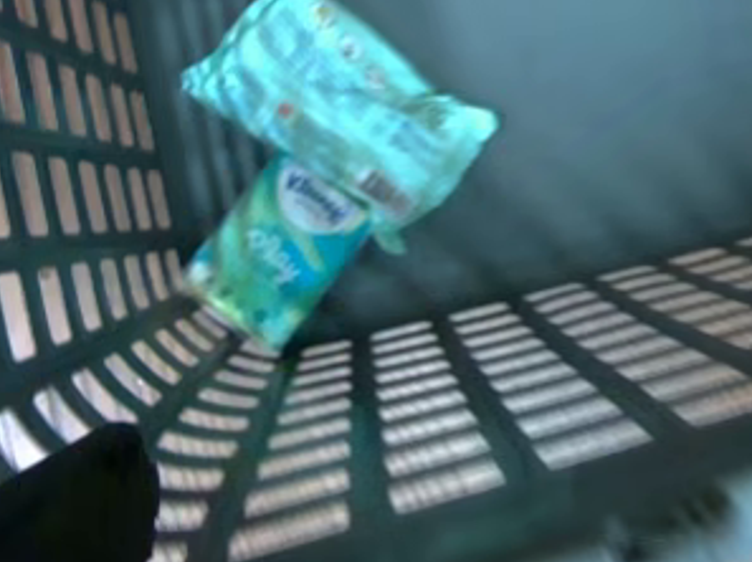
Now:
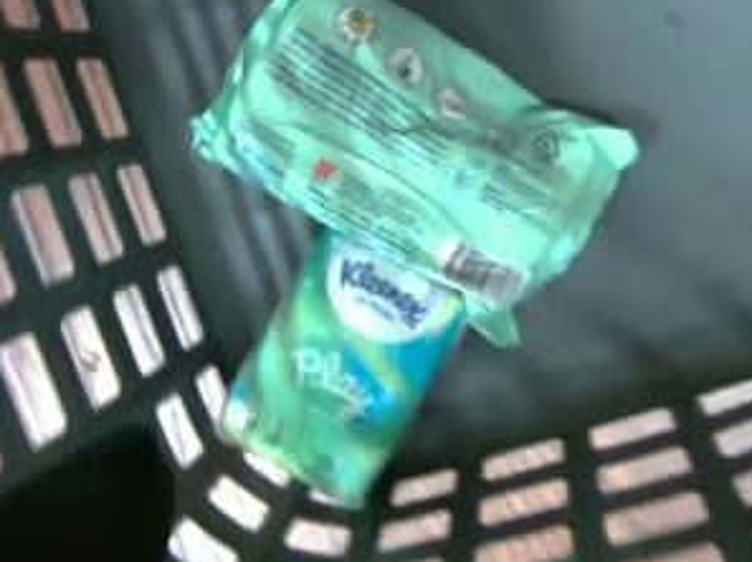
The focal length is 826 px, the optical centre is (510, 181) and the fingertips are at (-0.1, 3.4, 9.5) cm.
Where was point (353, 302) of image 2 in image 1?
[293, 203]
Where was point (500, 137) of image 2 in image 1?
[406, 104]
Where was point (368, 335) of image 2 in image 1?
[301, 227]
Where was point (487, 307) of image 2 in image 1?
[386, 219]
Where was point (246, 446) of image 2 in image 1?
[203, 297]
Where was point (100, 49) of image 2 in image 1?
[125, 11]
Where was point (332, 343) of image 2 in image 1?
[275, 229]
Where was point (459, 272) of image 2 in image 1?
[370, 190]
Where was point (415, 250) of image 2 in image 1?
[341, 171]
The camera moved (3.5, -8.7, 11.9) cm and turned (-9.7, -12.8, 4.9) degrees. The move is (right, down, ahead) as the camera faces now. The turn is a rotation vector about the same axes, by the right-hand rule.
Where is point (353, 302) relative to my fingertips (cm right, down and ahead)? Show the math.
Same point in image 1: (293, 203)
Lens distortion: small
Corrected for the turn = (293, 203) rotated by (9.7, 12.8, -4.9) degrees = (478, 74)
Parallax in y = 74 − 302 = -228 px
Pixels from centre = 74 − 181 = -107 px
Depth = (focal length × move down − pixels from centre × move ahead) / parallax = (826 × (-8.7) − (-107) × 11.9) / (-228) = (-7186.2 − (-1273.3)) / (-228) = -5912.9 / (-228) = 25.9 cm
Right of the camera = (x − centre x) × depth / focal length = (353 − 510) × 25.9 / 826 = -4.9 cm
Down from the camera = (y − centre y) × depth / focal length = (302 − 181) × 25.9 / 826 = 3.8 cm
Offset = (right, down, depth) − fingertips = (-4.9, 3.8, 25.9) − (-0.1, 3.4, 9.5) = (-4.8, 0.4, 16.4) cm
Would the fingertips close on that exact spot? no
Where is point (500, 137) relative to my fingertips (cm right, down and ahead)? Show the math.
Same point in image 1: (406, 104)
Lens distortion: small
Corrected for the turn = (406, 104) rotated by (9.7, 12.8, -4.9) degrees = (579, -39)
Parallax in y = -39 − 137 = -176 px
Pixels from centre = -39 − 181 = -220 px
Depth = (focal length × move down − pixels from centre × move ahead) / parallax = (826 × (-8.7) − (-220) × 11.9) / (-176) = (-7186.2 − (-2618)) / (-176) = -4568.2 / (-176) = 26.0 cm
Right of the camera = (x − centre x) × depth / focal length = (500 − 510) × 26.0 / 826 = -0.3 cm
Down from the camera = (y − centre y) × depth / focal length = (137 − 181) × 26.0 / 826 = -1.4 cm
Offset = (right, down, depth) − fingertips = (-0.3, -1.4, 26.0) − (-0.1, 3.4, 9.5) = (-0.2, -4.8, 16.5) cm
Would the fingertips close on that exact spot? no
